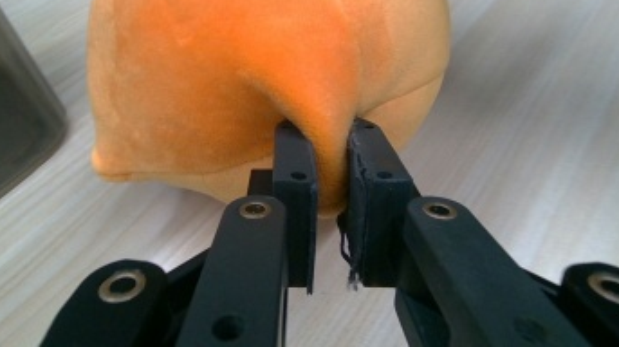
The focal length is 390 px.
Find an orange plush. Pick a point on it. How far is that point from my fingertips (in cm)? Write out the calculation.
Where the fingertips would meet: pixel (324, 156), depth ~ 11.4 cm
Orange plush: pixel (269, 47), depth ~ 8.3 cm
Ahead = object depth - fingertip depth = 8.3 - 11.4 = -3.1 cm
Right of the fingertips ~ -1.4 cm
Down from the fingertips ~ -2.5 cm
Distance = sqrt(ahead**2 + right**2 + down**2) = sqrt((-3.1)**2 + (-1.4)**2 + (-2.5)**2) = 4.2 cm
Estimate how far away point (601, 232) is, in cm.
15.8
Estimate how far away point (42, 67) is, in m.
0.263
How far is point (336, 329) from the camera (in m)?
0.146
